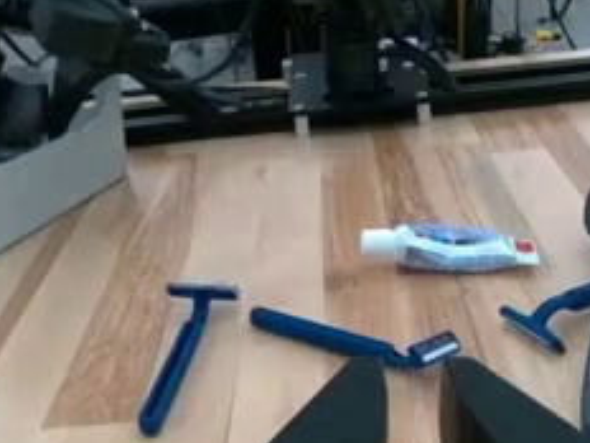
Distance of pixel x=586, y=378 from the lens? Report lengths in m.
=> Maybe 0.332 m.
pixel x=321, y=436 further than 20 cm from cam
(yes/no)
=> No.
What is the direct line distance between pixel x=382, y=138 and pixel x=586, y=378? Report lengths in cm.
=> It's about 39.9 cm.
